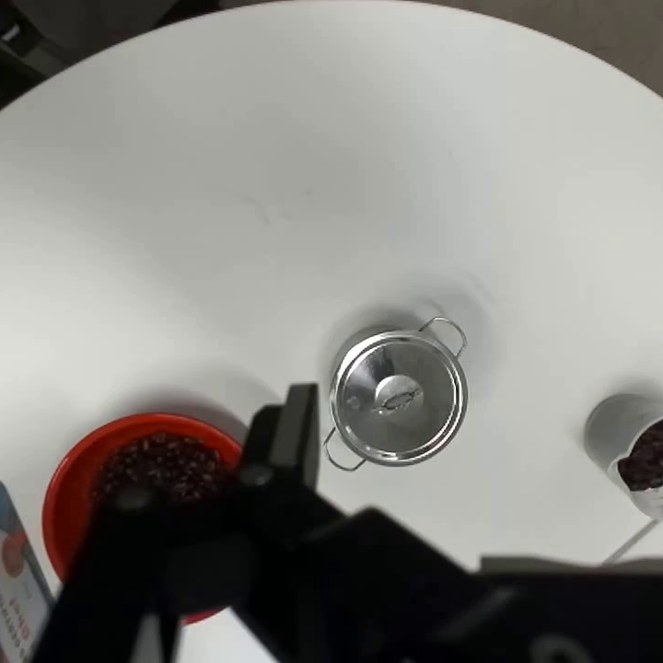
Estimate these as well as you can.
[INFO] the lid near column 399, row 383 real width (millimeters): 97
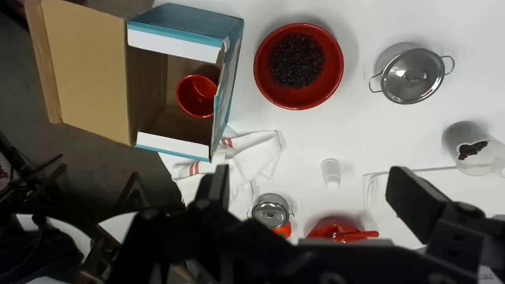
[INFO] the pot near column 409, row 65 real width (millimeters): 115
